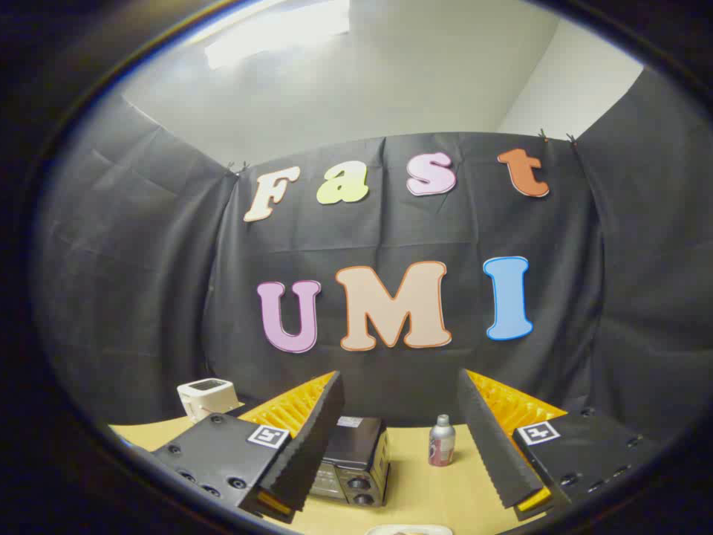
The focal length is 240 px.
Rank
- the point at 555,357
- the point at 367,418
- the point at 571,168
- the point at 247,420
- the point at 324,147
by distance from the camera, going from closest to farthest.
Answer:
the point at 247,420 < the point at 367,418 < the point at 555,357 < the point at 571,168 < the point at 324,147

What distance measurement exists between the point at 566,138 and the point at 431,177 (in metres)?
0.880

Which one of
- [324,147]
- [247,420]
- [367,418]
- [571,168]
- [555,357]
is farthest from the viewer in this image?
[324,147]

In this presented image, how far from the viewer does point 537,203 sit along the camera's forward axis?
0.692 m

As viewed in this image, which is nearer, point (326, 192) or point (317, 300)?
point (317, 300)

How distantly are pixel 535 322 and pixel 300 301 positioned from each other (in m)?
0.827

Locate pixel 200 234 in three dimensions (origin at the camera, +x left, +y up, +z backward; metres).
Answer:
(0.841, 0.203, -1.080)

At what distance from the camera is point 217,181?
1.198m

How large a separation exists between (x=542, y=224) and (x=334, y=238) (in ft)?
2.539

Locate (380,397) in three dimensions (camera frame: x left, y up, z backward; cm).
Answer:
(-6.0, -50.3, -71.0)

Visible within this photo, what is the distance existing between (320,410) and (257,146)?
246.8 centimetres

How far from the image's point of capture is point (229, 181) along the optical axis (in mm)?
1266

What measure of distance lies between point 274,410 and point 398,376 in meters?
0.720

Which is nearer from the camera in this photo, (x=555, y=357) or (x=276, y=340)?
(x=555, y=357)

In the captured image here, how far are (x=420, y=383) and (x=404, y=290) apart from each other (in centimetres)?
35.4

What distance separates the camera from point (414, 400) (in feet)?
2.211

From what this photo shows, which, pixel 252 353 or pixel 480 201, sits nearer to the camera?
pixel 480 201

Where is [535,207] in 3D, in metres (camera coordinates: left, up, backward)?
(-0.641, 0.267, -0.690)

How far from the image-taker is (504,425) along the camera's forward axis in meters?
0.063

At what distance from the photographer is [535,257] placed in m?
0.653

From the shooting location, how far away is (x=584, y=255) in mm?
577

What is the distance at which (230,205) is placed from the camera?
1.210 metres

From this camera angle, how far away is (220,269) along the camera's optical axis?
3.536 ft
